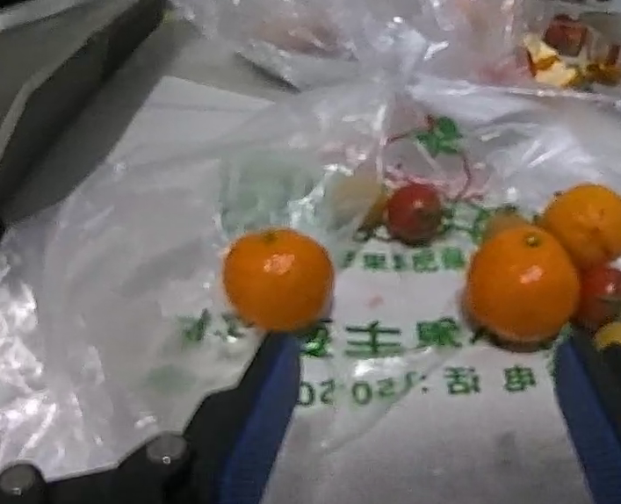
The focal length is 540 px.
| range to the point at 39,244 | 6.6 in |
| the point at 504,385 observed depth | 7.1 in |
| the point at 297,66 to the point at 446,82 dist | 4.8 in |
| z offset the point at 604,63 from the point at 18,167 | 5.0 in |
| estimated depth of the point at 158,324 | 7.8 in |
